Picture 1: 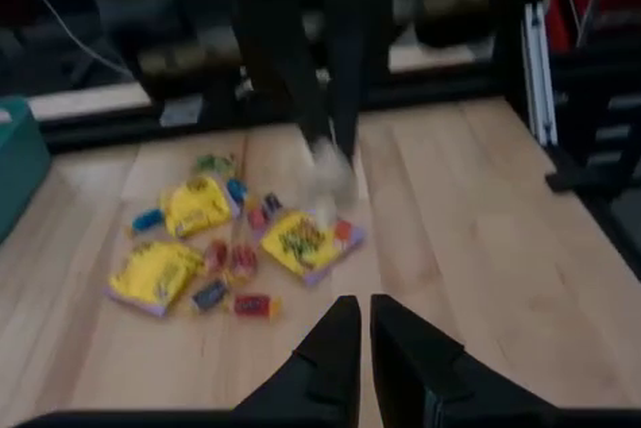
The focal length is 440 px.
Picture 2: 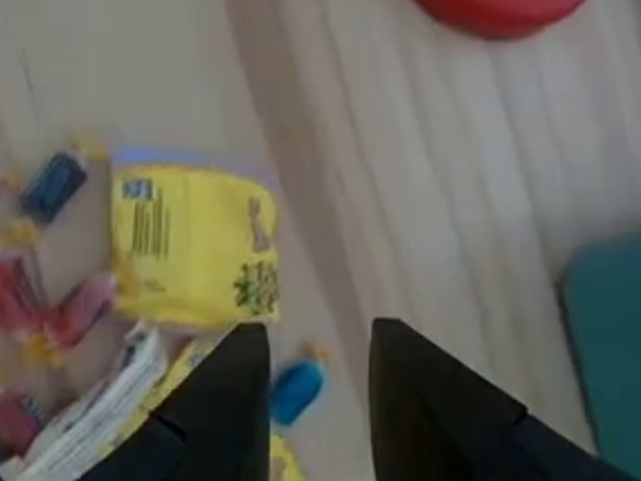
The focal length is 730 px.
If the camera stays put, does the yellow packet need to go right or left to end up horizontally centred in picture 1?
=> Right
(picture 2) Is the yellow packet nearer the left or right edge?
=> Left
